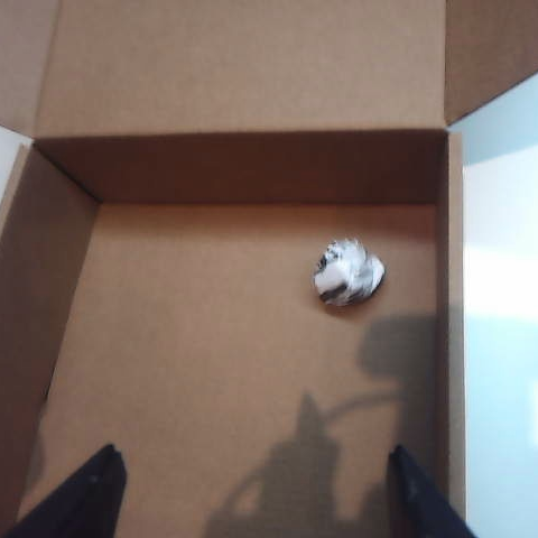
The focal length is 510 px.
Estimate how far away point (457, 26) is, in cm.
21.3
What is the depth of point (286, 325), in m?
0.253
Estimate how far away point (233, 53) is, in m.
0.237
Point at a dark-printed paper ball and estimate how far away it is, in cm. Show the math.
Pixel: (348, 272)
Opposite edges: (324, 303), (367, 250)
Apparent size = sqrt((367 - 324)^2 + (303 - 250)^2) = 68 px
Actual size ≈ 3.2 cm
Distance = focal length * actual size / apparent size = 510 * 3.2 / 68 = 24.0 cm
